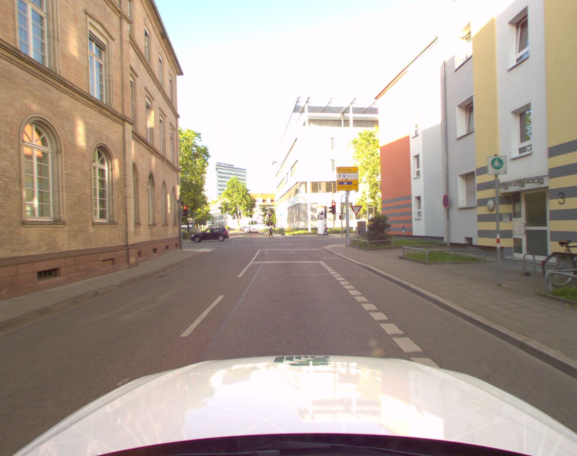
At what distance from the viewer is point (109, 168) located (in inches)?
510

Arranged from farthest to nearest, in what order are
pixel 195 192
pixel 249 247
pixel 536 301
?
pixel 195 192 → pixel 249 247 → pixel 536 301

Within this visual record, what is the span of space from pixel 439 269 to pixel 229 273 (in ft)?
22.1

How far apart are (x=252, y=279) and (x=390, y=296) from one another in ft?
13.6

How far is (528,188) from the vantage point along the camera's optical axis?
32.3 feet

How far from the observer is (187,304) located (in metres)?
7.08

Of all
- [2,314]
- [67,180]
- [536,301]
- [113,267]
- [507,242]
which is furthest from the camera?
[113,267]

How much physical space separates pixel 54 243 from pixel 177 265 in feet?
20.9

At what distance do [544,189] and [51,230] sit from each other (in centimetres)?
1416

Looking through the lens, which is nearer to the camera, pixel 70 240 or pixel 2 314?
pixel 2 314

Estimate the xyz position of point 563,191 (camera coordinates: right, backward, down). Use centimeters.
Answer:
(704, -852, -92)

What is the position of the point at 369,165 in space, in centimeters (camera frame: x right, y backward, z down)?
(1055, -4369, -796)

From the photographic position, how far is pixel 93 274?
11392 millimetres

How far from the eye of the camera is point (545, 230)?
9718 millimetres

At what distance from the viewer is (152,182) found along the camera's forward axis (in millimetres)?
19201

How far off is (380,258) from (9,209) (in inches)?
497

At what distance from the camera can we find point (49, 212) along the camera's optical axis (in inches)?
393

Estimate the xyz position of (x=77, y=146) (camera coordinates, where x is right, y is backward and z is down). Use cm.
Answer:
(-666, -1096, -255)

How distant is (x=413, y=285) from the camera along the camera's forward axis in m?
8.17

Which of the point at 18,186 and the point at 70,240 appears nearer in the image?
the point at 18,186

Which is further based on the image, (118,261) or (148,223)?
(148,223)

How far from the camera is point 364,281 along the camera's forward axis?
9462 mm

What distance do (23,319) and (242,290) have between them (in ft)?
14.1
